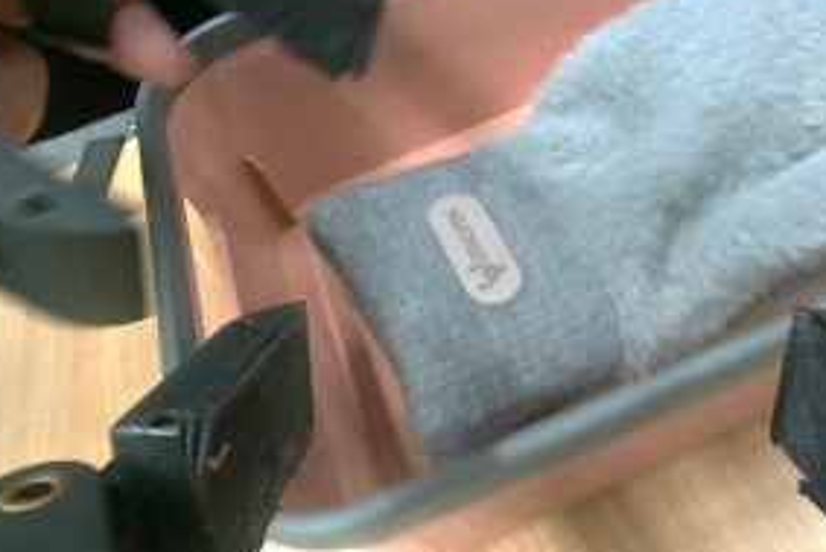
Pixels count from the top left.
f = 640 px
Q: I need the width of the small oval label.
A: 1.7 centimetres.
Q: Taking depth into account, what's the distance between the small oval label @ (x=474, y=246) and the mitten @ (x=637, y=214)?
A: 4.9 centimetres.
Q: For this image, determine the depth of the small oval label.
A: 17.4 centimetres.
